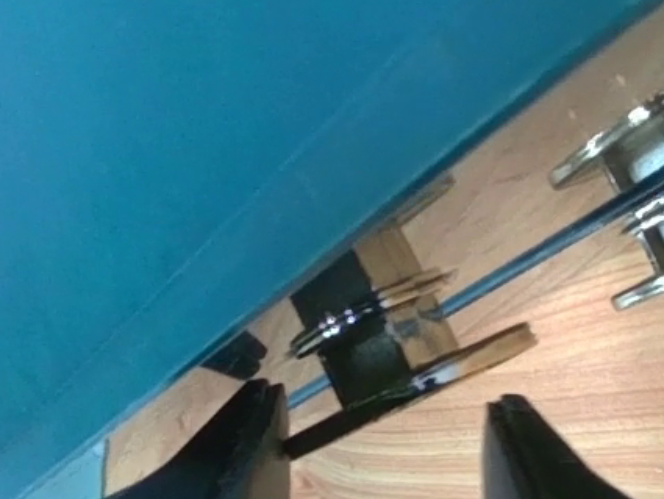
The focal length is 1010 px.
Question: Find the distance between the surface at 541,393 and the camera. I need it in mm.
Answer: Looks like 286 mm.

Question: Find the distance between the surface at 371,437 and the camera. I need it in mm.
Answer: Looks like 356 mm.

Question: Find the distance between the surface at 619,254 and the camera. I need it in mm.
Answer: Looks like 249 mm.

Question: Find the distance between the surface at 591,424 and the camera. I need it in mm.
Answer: Looks like 275 mm.

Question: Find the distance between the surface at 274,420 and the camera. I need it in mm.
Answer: Looks like 130 mm.

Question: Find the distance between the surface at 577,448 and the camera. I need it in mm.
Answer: Looks like 280 mm.

